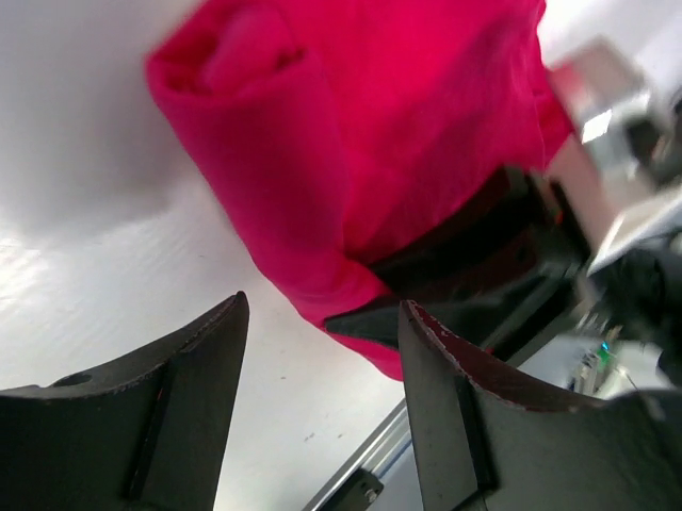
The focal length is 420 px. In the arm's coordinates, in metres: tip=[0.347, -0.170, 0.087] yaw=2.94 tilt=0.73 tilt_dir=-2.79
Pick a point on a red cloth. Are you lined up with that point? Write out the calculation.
Red cloth: at (375, 95)
Spot straight below the gripper: (260, 254)
Error right in the picture ~ 0.080 m
Error up in the picture ~ 0.056 m
Picture right, in the arm's axes = (cos(yaw), sin(yaw)) = (cos(2.94), sin(2.94)) = (-0.980, 0.200)
Picture up, in the arm's axes = (-sin(yaw), cos(yaw)) = (-0.200, -0.980)
Move = error right * picture right + error up * picture up = 0.080 * (-0.980, 0.200) + 0.056 * (-0.200, -0.980) = (-0.090, -0.039) m
Target = tip + move = (0.347, -0.170) + (-0.090, -0.039) = (0.257, -0.209) m
Length of the move = sqrt((-0.090)**2 + (-0.039)**2) = 0.098 m
Lined up (within 0.02 m)? 0.098 >= 0.02, so no
